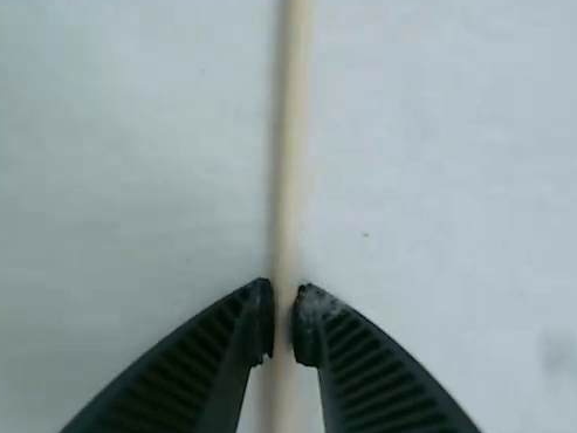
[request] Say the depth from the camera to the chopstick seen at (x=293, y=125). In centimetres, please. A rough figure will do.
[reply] roughly 13 centimetres
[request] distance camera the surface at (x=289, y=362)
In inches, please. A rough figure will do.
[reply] roughly 6 inches
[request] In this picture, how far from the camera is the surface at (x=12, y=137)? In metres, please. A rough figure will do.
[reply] roughly 0.13 metres
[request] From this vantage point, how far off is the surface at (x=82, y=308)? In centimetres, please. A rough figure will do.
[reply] roughly 14 centimetres
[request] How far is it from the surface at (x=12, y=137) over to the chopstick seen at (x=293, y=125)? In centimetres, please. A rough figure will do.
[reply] roughly 7 centimetres
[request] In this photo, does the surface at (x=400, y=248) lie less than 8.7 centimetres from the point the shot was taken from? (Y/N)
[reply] N
